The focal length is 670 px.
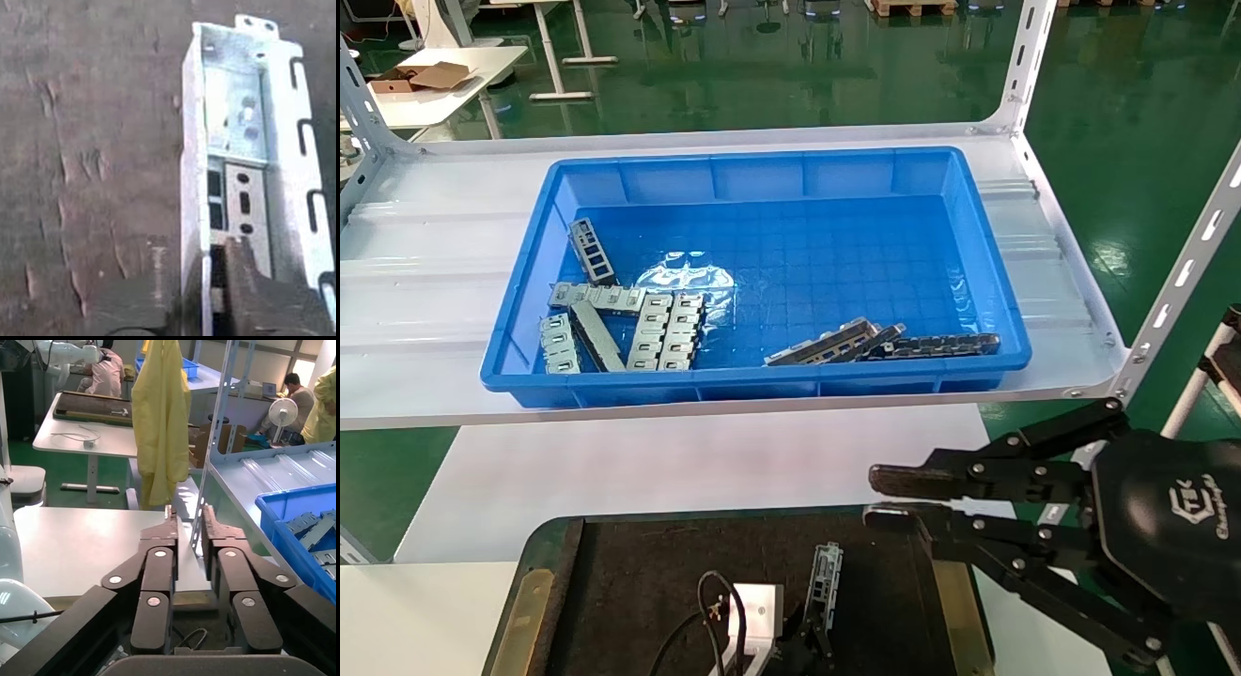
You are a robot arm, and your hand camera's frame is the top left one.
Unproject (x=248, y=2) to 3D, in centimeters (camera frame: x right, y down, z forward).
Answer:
(2.9, -6.0, 25.5)

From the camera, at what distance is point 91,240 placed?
0.180 meters

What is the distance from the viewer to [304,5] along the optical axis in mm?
260

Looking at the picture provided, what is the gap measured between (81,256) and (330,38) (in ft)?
0.433

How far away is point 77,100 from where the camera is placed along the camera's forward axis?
0.685 feet

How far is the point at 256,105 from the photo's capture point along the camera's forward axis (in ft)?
0.684

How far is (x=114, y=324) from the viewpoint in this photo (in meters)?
0.123

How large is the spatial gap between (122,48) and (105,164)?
0.049 meters

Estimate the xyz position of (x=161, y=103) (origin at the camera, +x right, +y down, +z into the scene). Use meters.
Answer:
(-0.002, -0.020, 0.216)

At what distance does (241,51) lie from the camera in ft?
0.698

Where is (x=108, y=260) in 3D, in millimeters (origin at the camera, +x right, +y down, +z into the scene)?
(-16, 25, 177)

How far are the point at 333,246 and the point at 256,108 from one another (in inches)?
1.88

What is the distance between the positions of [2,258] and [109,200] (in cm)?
3.5

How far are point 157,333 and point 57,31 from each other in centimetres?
13.2

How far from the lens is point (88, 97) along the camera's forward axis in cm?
21.1

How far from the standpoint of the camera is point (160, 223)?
18.9 centimetres

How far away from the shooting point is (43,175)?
18.9 centimetres
